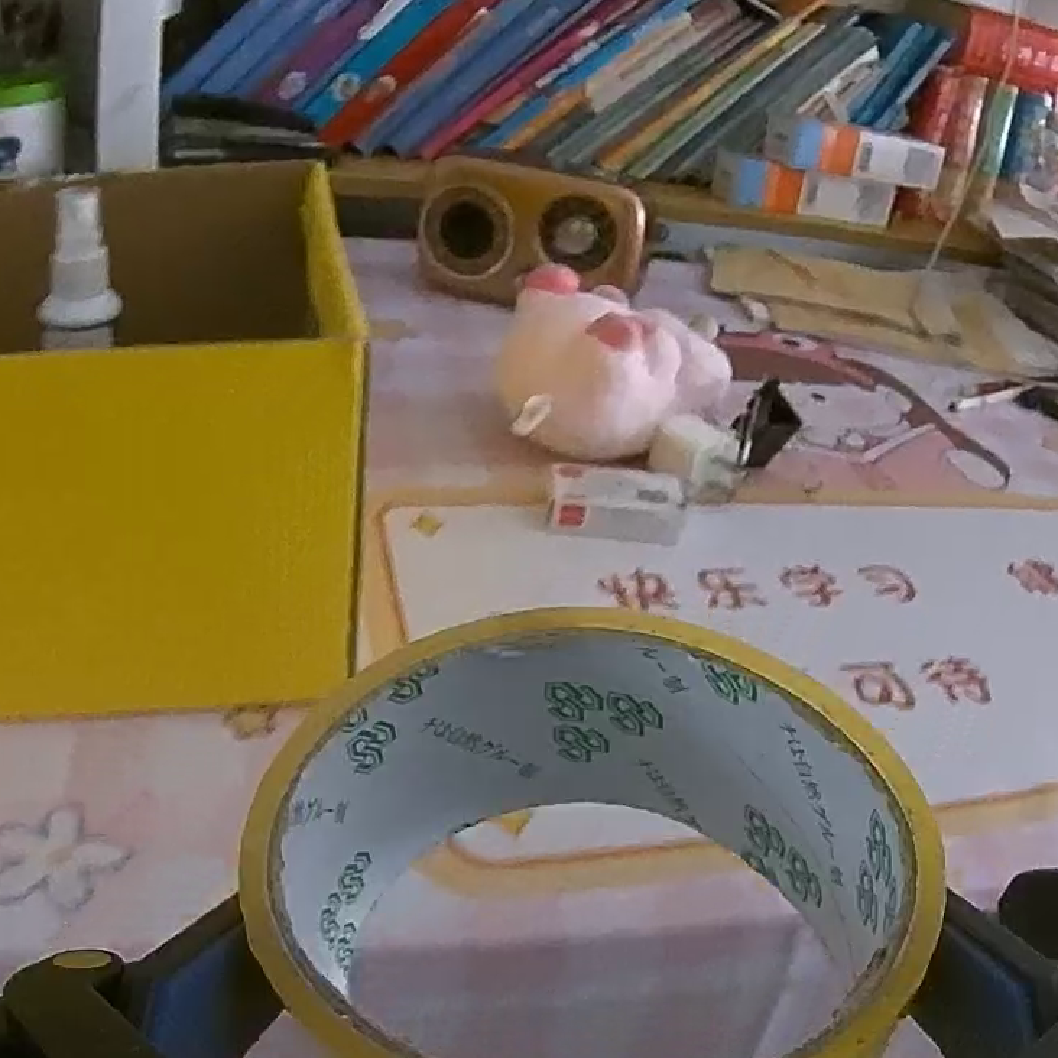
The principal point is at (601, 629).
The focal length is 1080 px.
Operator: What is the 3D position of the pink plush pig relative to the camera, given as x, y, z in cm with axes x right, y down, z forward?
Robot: (-0.4, -10.7, 42.9)
